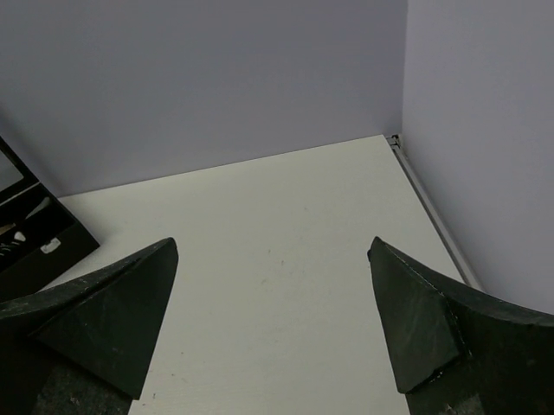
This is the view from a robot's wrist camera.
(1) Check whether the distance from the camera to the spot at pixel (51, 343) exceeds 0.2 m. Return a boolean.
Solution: False
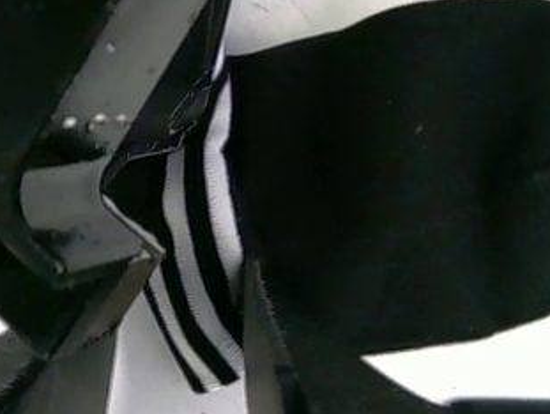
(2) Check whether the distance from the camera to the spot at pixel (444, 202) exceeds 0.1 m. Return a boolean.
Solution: True
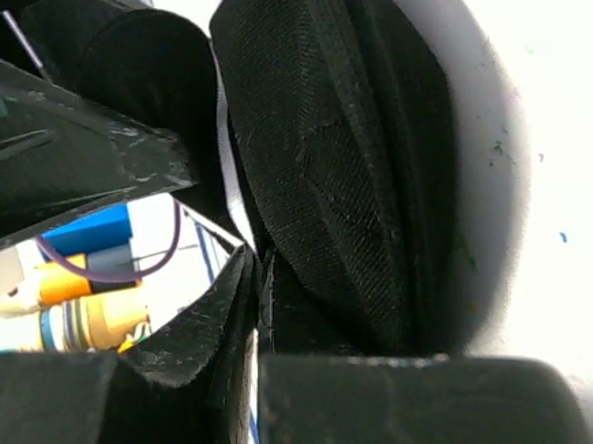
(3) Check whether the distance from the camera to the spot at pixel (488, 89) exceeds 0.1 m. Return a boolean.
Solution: False
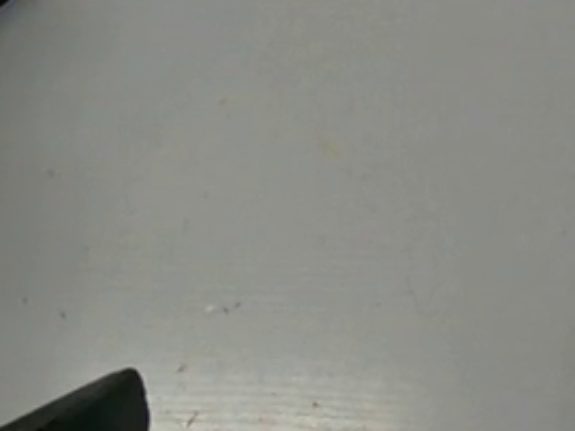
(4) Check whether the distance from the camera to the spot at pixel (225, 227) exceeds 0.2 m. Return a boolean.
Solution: True
